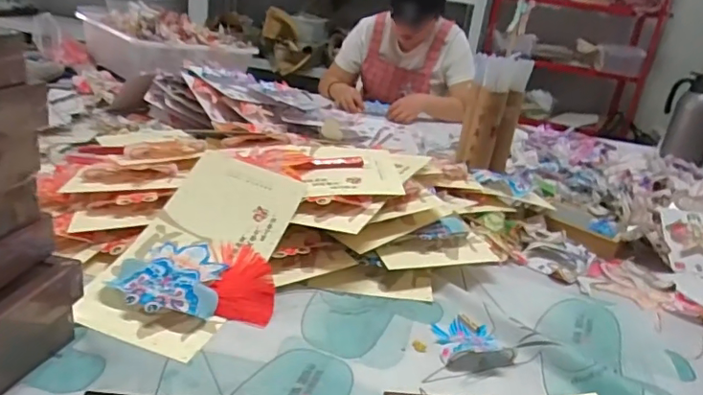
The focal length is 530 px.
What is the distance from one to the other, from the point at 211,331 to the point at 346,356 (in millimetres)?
160

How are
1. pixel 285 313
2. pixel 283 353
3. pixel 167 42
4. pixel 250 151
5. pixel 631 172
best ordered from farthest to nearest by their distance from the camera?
pixel 167 42
pixel 631 172
pixel 250 151
pixel 285 313
pixel 283 353

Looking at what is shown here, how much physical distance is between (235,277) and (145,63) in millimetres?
1143

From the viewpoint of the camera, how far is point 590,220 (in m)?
1.050

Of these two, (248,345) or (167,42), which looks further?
(167,42)

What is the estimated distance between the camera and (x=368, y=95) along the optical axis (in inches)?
80.93

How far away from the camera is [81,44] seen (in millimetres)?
1730

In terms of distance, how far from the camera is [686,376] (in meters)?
0.659

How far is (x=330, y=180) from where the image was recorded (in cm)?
81.1

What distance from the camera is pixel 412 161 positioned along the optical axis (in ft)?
3.130

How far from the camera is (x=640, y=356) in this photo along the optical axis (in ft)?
2.219

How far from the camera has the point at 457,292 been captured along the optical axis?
2.448ft

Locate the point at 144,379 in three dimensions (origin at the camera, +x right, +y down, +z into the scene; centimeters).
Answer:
(-20.7, 18.1, 52.8)

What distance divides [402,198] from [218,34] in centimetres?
134.6

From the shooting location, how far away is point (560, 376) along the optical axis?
0.610 m

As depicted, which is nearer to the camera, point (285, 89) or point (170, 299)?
point (170, 299)

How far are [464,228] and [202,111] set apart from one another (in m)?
0.649

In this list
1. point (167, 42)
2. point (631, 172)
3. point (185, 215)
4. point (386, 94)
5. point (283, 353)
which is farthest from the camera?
point (386, 94)

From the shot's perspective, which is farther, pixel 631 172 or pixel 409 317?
pixel 631 172

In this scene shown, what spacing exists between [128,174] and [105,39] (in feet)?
3.284

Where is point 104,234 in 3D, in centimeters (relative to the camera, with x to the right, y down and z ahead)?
(-34.5, 5.2, 74.0)

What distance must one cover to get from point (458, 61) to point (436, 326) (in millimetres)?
1412

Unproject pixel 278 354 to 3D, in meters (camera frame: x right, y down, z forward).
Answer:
(-0.082, 0.176, 0.594)
